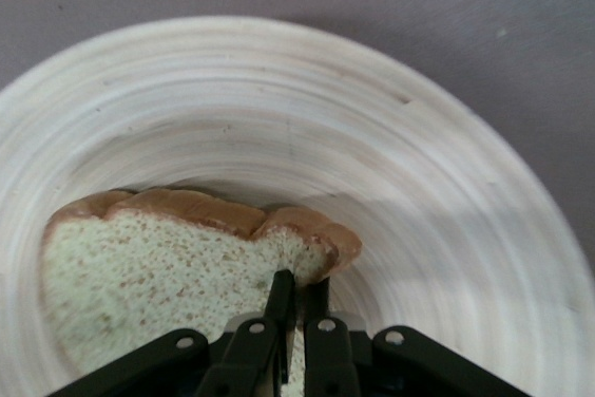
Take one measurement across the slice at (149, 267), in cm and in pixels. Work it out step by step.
Real span ≈ 13.4 cm
Edge pixels: (42, 296), (331, 220)
Span in pixels = sqrt((331 - 42)^2 + (296 - 220)^2) = 299 px
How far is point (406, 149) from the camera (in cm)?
16.4
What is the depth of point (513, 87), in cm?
16.7
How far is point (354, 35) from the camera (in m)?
0.171
